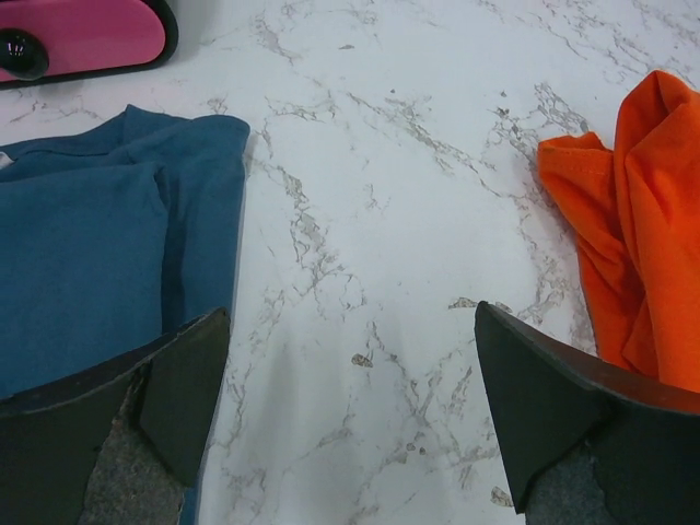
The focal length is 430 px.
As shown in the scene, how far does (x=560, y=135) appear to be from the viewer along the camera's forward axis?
0.289 m

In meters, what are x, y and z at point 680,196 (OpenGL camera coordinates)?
(0.164, 0.034, -0.214)

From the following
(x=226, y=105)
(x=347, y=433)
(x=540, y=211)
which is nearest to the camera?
(x=347, y=433)

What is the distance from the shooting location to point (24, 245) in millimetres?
212

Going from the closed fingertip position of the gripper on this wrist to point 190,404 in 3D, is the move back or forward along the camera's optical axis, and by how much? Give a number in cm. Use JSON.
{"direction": "back", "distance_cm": 3.6}

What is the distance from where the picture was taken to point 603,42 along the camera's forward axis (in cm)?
33.8

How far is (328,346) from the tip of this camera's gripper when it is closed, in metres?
0.072

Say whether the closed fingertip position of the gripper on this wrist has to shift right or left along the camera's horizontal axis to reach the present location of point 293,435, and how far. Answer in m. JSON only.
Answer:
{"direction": "left", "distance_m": 0.027}

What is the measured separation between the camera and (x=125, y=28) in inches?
11.37

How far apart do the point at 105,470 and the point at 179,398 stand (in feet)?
0.103

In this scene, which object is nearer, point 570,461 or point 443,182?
point 570,461

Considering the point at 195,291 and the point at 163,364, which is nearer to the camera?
the point at 163,364

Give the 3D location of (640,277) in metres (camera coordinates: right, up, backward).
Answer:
(0.133, -0.006, -0.199)

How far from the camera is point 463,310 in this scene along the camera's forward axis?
0.742 ft

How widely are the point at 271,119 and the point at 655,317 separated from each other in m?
0.251

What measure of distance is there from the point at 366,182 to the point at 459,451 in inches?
6.32

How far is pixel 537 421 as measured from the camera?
10.0 centimetres

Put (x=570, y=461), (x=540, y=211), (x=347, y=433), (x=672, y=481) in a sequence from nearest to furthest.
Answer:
(x=672, y=481), (x=570, y=461), (x=347, y=433), (x=540, y=211)

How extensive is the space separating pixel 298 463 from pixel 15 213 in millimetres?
190

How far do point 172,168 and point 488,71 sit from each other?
0.237 metres

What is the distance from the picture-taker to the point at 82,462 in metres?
0.069

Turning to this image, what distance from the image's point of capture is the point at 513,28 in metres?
0.347

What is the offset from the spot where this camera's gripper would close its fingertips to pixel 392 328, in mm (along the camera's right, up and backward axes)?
(20, -15, -72)

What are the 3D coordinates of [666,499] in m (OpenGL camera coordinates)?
(0.044, -0.034, -0.061)

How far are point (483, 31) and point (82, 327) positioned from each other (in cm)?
35.0

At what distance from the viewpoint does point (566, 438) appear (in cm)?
8.6

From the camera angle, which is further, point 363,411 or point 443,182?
point 443,182
